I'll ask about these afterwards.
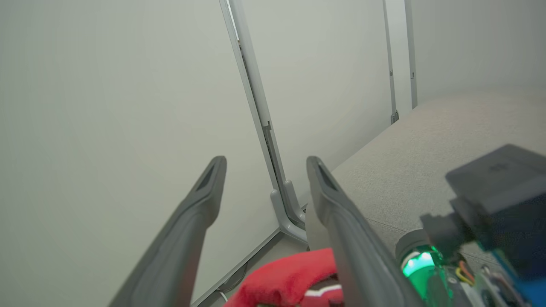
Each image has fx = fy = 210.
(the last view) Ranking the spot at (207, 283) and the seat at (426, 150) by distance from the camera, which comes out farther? the spot at (207, 283)
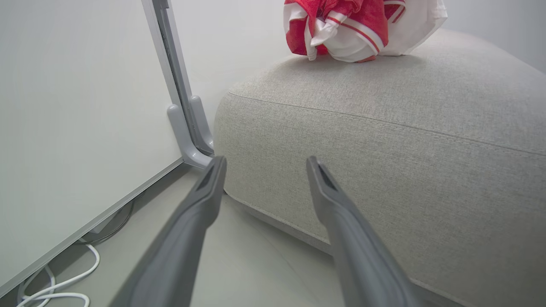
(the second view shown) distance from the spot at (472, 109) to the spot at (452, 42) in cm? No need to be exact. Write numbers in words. twenty-nine centimetres
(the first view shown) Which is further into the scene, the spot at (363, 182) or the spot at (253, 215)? the spot at (253, 215)
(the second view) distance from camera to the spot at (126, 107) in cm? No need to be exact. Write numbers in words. forty-eight centimetres
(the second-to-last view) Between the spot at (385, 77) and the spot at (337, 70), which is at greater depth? the spot at (385, 77)
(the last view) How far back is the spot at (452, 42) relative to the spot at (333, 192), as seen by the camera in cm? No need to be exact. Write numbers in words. thirty-three centimetres
